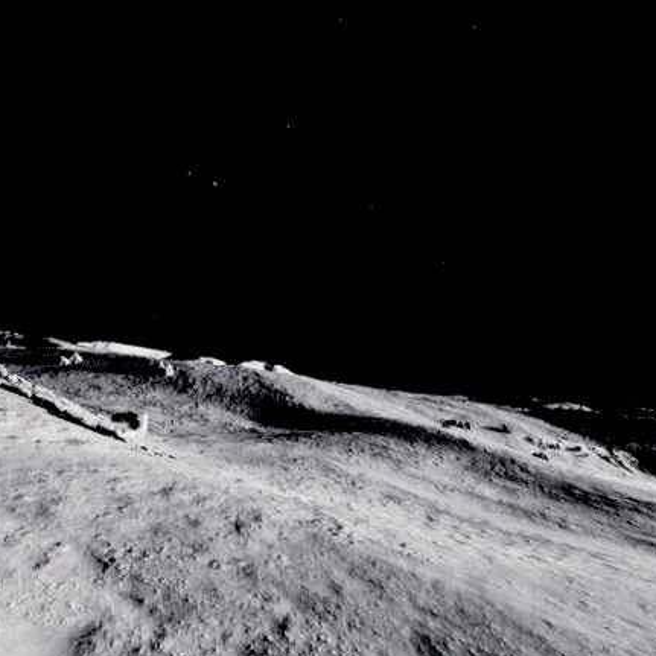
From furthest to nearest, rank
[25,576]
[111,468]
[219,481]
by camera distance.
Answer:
1. [219,481]
2. [111,468]
3. [25,576]

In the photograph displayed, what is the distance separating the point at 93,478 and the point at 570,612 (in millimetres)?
12966

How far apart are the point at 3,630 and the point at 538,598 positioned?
11.6 m

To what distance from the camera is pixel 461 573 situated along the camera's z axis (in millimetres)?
13358

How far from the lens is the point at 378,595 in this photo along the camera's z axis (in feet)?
35.2

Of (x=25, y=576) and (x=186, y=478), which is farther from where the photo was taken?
(x=186, y=478)

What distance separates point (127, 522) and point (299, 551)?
4.18 meters

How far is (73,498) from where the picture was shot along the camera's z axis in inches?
482

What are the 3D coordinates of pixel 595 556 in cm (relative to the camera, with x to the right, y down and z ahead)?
(1543, 1314, 2823)

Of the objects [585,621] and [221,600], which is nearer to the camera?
[221,600]

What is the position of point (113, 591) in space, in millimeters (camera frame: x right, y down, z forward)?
(-3798, 4680, 8877)

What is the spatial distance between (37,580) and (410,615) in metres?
7.00

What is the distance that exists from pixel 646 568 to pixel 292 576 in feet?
82.0

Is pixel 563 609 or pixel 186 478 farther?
pixel 186 478

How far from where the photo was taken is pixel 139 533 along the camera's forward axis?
37.2 feet

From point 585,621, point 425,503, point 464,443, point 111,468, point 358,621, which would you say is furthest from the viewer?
point 464,443

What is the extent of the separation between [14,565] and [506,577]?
1225cm

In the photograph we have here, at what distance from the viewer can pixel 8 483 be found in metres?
12.1

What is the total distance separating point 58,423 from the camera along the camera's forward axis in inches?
762

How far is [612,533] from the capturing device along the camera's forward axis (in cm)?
4401

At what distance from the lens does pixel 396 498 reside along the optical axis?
37.0 metres

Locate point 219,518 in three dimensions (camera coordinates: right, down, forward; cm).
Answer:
(-292, 519, 1349)

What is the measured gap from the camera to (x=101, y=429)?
21.9m
